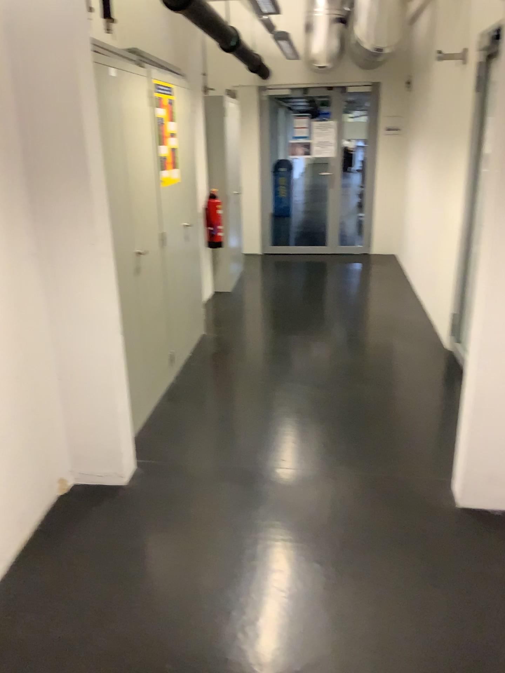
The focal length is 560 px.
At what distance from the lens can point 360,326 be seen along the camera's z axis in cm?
469

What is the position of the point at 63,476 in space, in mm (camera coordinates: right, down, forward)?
(-880, 686, 2615)

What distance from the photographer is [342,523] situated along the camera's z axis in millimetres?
2350

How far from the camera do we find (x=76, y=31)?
2037mm

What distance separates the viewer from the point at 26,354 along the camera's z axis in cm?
226

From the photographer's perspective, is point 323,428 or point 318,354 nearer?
point 323,428

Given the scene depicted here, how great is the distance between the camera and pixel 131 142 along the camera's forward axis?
290 centimetres

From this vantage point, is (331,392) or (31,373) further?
(331,392)

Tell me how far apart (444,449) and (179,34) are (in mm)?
3534

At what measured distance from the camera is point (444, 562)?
2.13m

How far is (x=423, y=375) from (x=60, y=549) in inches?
97.5

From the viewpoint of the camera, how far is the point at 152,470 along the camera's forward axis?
273 cm

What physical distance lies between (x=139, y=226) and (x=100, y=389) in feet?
3.31

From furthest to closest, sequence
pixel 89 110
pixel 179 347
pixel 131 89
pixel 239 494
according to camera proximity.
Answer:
1. pixel 179 347
2. pixel 131 89
3. pixel 239 494
4. pixel 89 110

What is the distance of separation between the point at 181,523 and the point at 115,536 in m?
0.27

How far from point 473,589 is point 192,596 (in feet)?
3.32

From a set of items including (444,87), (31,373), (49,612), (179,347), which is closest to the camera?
(49,612)

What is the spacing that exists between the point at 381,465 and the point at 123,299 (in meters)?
1.53

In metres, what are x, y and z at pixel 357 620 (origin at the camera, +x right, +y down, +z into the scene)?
(0.36, 0.99, 1.89)

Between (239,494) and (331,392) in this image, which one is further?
(331,392)

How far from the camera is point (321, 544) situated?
2238mm

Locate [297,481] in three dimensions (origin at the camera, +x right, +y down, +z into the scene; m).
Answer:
(0.22, 0.72, 2.64)

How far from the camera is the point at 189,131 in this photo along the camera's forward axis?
4.11 meters
